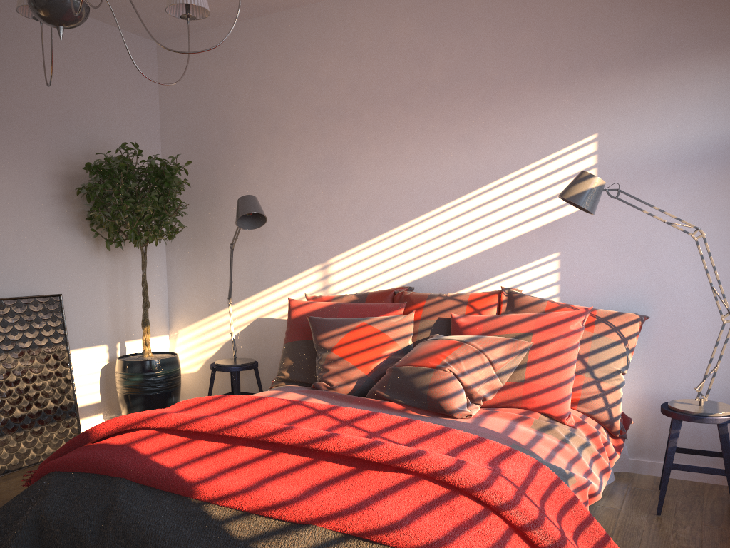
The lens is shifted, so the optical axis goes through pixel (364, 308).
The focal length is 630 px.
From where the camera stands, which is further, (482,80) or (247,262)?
(247,262)

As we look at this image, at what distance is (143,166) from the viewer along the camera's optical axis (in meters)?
4.47

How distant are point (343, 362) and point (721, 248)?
2.02 meters

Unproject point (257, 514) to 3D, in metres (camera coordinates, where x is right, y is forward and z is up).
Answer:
(-0.33, 1.94, -0.63)

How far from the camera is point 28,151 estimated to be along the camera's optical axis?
4030mm

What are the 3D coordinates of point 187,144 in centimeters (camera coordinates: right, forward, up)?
(-136, 486, 126)

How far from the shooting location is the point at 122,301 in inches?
185

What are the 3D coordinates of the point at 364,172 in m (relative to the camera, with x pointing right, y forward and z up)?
(0.00, 4.15, 0.90)

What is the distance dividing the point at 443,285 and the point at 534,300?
68cm

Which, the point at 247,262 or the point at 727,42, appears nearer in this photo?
the point at 727,42

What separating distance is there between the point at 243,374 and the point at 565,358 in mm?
2618

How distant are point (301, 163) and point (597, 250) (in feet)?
6.77

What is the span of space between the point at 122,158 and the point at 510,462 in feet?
10.9

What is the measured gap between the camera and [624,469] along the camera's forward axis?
341 cm

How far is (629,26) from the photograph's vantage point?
333 cm

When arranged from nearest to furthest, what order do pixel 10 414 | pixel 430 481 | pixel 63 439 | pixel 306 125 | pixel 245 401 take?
pixel 430 481 → pixel 245 401 → pixel 10 414 → pixel 63 439 → pixel 306 125

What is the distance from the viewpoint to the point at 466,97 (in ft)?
12.4

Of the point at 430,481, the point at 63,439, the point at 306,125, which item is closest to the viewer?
the point at 430,481

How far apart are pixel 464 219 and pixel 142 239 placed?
6.92ft

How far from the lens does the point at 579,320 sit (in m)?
3.06

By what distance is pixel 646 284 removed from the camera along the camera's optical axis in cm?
340

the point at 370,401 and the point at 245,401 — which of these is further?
the point at 370,401

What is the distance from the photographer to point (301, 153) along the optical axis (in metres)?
4.37
